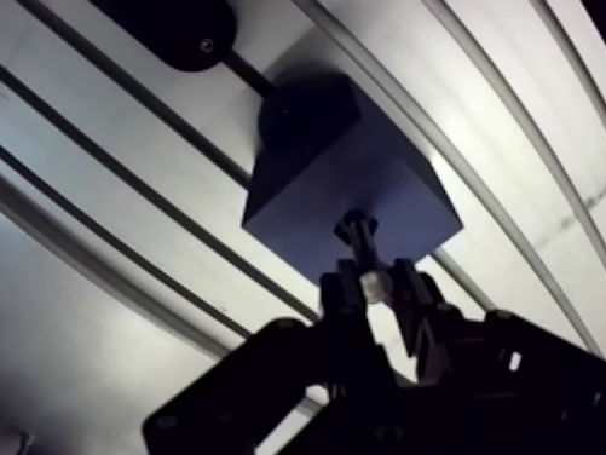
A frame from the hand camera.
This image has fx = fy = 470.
Estimate the distance between the camera and the small dark bolt near (359, 238). Measure in cm. No need to be exact. Don't use digits.
nineteen centimetres
What is the distance between pixel (168, 93) and pixel (505, 305), measured point to point in cm? No need to be exact. Don't use digits.
twenty-eight centimetres
Would you say the blue block near (315, 163) is behind pixel (185, 91), depth-wise, from the camera's view?
no
What distance separates pixel (185, 281) from the camera in cm? No need to be exact. Don't use digits.
thirty-two centimetres
What's the z-distance of pixel (480, 211) from the camera in cm? No need to be exact. Don't use digits.
twenty-nine centimetres
Please identify which of pixel (168, 93) and pixel (55, 374) is nearest the camera.
pixel (168, 93)
Is pixel (505, 305) out past 23 centimetres from the camera?
yes
what is distance of pixel (40, 366) to the camera
Measure in cm. No need to be exact. Don't use digits.
thirty-seven centimetres
